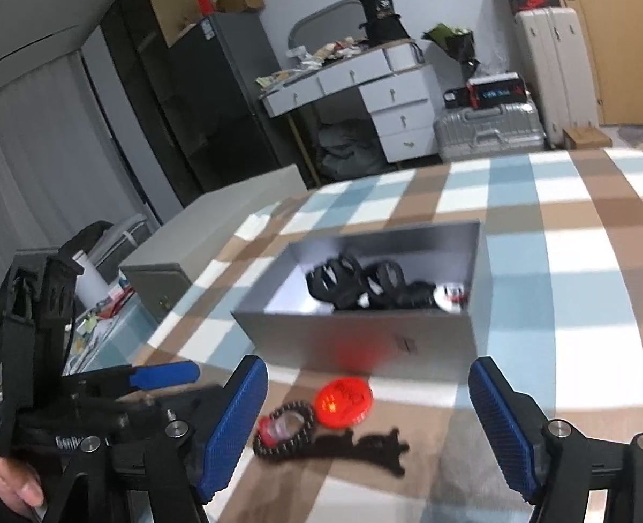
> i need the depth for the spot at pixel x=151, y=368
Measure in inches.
around 8.9 inches
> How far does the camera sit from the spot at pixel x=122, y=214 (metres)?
around 2.876 metres
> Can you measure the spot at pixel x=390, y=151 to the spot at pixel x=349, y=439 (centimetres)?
around 172.2 centimetres
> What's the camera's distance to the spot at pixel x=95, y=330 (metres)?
around 0.841 metres
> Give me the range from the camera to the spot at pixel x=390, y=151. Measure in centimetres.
around 171.0 centimetres
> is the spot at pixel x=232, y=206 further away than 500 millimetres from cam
yes
